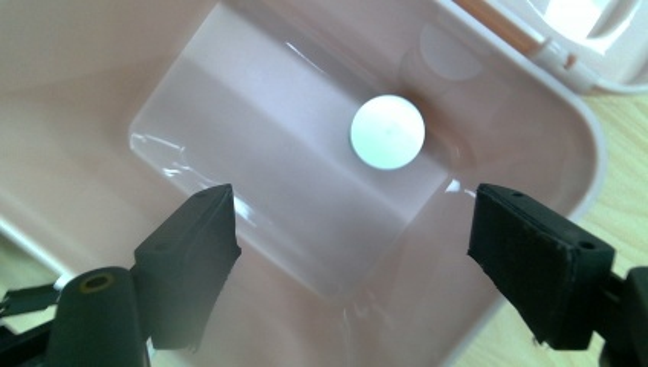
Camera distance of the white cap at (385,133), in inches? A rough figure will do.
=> 7 inches
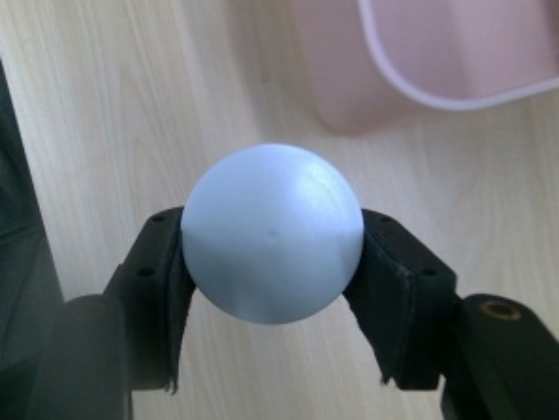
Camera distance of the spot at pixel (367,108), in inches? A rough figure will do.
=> 10 inches
